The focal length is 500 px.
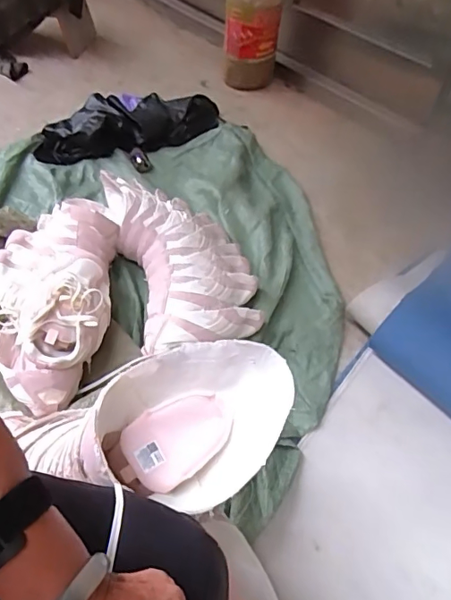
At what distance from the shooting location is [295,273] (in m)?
1.033

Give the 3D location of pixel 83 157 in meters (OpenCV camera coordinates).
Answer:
(-0.366, -0.353, 1.254)

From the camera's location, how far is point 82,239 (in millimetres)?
913

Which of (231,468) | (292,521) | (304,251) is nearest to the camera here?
(231,468)

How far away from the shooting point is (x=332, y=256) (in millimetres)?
1122

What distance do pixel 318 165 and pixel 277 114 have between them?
0.206 meters

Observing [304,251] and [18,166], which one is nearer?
[304,251]

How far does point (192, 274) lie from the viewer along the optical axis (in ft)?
2.859

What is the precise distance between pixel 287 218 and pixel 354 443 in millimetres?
539

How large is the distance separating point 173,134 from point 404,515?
1037 mm

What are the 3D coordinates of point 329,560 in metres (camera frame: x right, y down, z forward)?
(0.143, 0.370, 0.695)

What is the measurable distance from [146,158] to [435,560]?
103.4 cm

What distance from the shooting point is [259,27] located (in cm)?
138.8

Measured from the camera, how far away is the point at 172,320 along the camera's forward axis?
807mm

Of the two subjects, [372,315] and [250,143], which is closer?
[372,315]

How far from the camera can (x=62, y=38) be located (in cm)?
166.0

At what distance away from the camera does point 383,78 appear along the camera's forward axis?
60.05 inches

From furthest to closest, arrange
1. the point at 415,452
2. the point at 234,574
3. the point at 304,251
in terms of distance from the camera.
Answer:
the point at 304,251 > the point at 415,452 > the point at 234,574

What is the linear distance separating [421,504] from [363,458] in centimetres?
10.0

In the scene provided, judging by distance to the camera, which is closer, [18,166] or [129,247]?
[129,247]

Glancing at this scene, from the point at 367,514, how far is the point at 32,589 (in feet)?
1.957

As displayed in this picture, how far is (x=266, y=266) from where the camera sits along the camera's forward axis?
102.5 centimetres

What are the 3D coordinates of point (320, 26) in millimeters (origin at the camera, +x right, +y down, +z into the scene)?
(253, -761, 1513)
